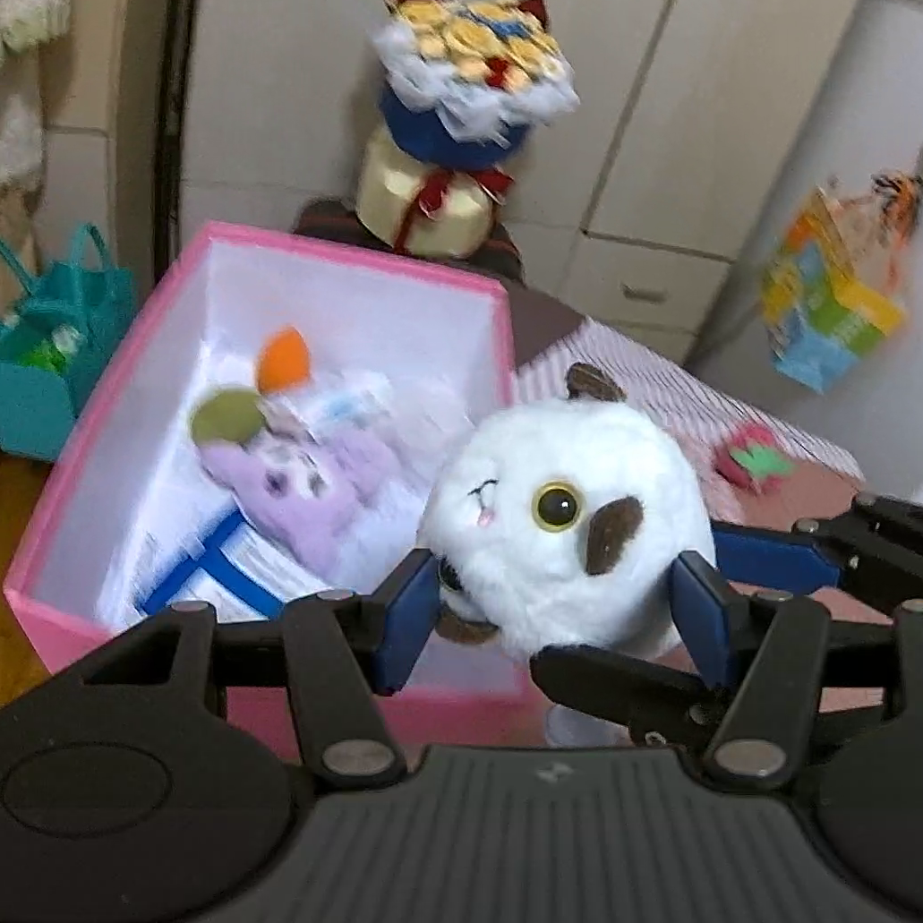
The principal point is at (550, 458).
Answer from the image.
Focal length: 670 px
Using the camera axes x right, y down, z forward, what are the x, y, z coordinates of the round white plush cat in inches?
0.1, 0.9, 5.6
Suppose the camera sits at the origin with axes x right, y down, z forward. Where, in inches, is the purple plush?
-5.4, 1.7, 13.5
